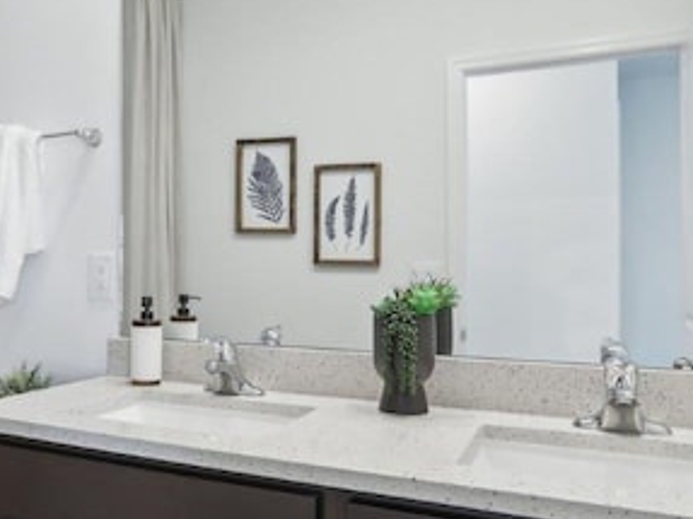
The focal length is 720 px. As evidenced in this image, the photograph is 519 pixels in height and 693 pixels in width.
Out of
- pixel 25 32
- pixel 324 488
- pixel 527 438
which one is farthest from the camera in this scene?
pixel 25 32

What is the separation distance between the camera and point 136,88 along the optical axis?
174 cm

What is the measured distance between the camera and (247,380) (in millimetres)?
1572

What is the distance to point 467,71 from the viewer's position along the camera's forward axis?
59.1 inches

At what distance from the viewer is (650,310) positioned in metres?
1.41

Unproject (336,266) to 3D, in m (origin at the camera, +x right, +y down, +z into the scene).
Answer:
(-0.03, 0.02, 1.56)

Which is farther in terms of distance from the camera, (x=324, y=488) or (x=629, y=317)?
(x=629, y=317)

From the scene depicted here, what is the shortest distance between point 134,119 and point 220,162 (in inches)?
11.2

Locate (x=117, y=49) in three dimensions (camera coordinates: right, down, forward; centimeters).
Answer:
(-58, -54, 175)

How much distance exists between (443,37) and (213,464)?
3.16 ft

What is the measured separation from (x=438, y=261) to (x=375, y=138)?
29 cm

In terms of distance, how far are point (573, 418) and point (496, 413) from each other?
12 centimetres

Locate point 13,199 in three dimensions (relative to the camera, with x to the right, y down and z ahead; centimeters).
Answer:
(-87, -16, 174)

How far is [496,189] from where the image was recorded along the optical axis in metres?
1.48

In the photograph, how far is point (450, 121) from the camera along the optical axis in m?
1.51

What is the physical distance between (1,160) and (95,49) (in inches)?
15.1

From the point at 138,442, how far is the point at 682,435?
854 mm

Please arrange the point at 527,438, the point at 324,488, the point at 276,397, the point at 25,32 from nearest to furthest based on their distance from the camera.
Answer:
the point at 324,488, the point at 527,438, the point at 276,397, the point at 25,32

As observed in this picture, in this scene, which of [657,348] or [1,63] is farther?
[1,63]

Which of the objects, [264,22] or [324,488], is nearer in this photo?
[324,488]

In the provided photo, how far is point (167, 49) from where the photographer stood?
1713 millimetres

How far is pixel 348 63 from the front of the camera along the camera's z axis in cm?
156

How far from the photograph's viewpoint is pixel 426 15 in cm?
153
